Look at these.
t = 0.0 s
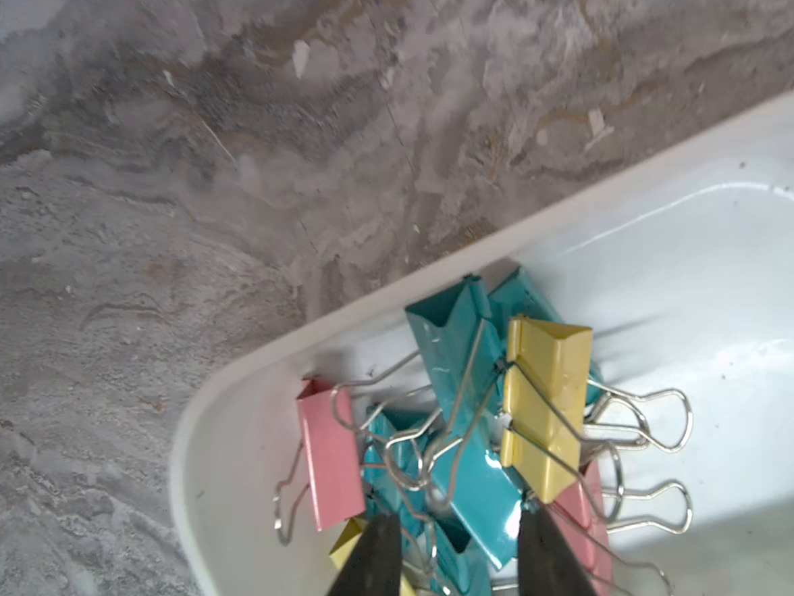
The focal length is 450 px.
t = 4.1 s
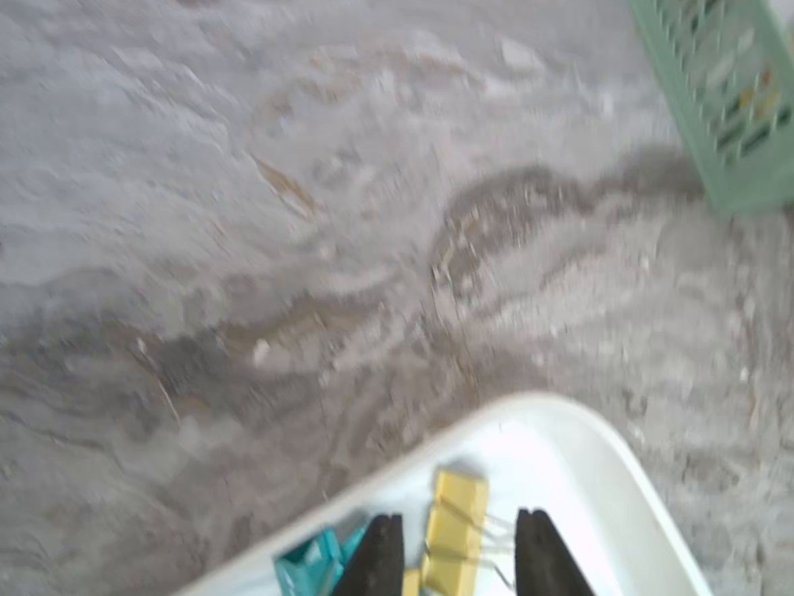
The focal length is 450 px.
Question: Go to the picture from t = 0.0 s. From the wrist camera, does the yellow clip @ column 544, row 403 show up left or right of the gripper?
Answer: right

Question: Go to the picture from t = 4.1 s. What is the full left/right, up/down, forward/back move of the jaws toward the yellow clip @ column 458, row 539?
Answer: left 0.0 inches, down 4.9 inches and forward 3.2 inches

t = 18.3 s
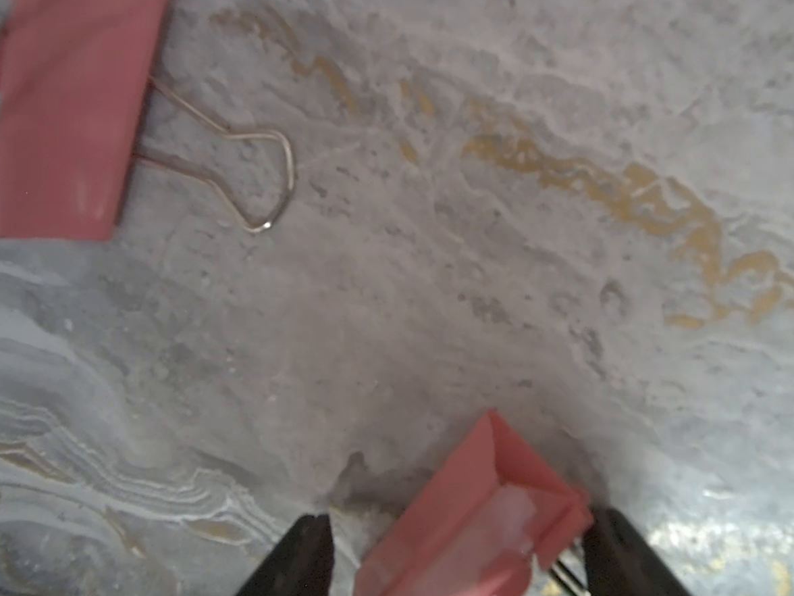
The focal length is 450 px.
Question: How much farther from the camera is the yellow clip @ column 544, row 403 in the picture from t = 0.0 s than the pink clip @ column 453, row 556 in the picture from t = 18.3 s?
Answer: 2.3 inches

